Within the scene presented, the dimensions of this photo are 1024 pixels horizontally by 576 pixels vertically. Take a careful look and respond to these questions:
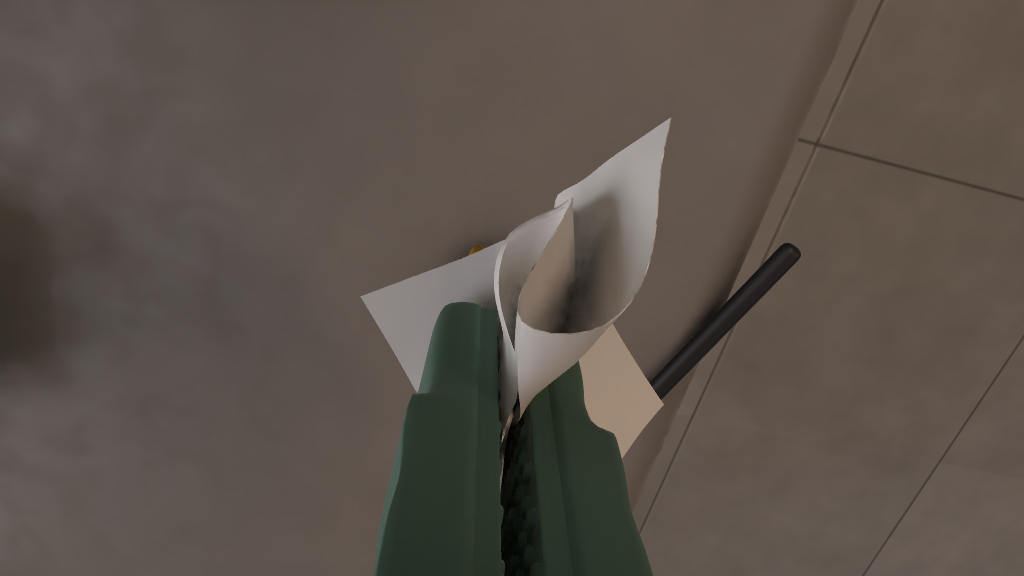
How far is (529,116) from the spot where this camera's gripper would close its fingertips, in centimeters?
15.7

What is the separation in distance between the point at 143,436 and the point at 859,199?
110.8cm

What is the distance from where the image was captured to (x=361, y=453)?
0.354 meters

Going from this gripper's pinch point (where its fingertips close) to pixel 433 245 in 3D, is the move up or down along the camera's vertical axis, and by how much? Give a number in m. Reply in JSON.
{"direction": "up", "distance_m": 0.026}

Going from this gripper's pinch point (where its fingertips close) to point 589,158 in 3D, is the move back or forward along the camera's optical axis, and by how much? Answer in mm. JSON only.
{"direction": "forward", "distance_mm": 144}

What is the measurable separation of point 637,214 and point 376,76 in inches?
8.38

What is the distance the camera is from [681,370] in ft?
1.085

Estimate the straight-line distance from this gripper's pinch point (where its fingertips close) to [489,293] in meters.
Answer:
0.021

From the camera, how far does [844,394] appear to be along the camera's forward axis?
1.275 m

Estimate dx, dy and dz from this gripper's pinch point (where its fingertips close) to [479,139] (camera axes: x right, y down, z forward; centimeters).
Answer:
(-1.0, -7.0, 13.8)

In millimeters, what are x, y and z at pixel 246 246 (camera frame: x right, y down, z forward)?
(-121, -19, 300)

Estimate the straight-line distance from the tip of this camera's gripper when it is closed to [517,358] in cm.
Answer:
6.4

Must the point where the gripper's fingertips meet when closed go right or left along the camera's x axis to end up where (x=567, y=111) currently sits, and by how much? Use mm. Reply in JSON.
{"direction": "right", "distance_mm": 27}

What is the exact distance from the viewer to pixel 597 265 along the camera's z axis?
0.095m

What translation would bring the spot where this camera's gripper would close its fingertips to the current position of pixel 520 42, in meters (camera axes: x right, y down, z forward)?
(0.007, -0.106, 0.121)

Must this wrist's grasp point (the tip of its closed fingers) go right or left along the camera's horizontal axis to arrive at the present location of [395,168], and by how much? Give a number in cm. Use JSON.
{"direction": "left", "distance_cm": 4.7}

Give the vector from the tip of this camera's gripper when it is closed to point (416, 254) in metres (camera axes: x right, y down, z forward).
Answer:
(-0.041, -0.022, 0.160)

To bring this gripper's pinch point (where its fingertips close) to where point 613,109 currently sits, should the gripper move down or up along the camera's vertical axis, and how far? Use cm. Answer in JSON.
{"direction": "up", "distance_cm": 8.2}

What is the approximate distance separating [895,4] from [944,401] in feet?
2.538

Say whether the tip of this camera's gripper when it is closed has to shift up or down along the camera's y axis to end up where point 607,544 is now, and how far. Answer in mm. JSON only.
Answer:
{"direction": "down", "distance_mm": 24}
